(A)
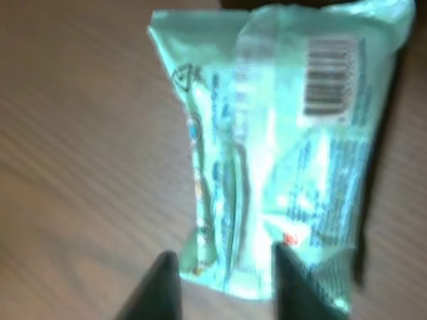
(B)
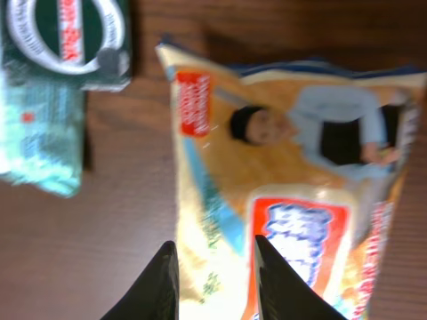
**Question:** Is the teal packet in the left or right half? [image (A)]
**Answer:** right

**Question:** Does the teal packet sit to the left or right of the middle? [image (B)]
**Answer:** left

